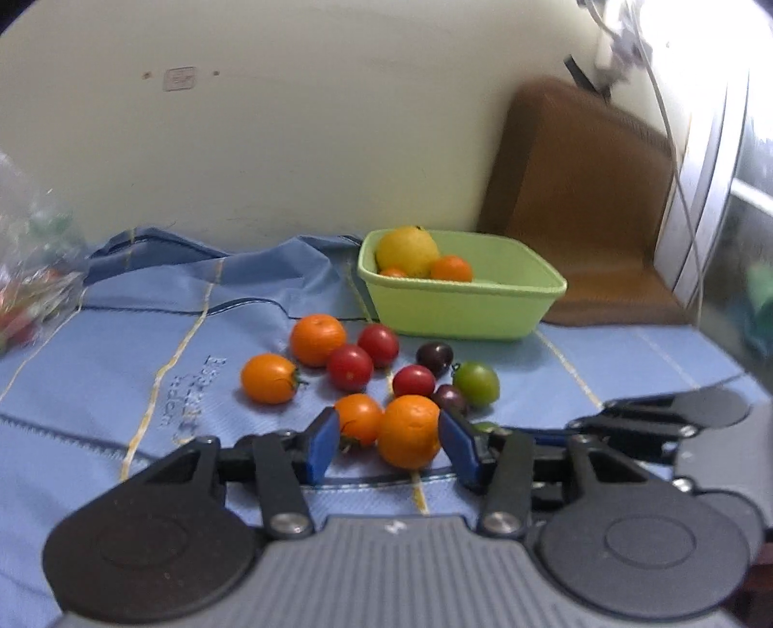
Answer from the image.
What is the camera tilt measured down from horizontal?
about 29°
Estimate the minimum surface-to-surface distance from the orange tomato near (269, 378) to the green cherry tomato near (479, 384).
about 0.094 metres
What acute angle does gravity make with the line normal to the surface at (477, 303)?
about 73°
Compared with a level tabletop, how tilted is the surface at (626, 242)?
about 88°
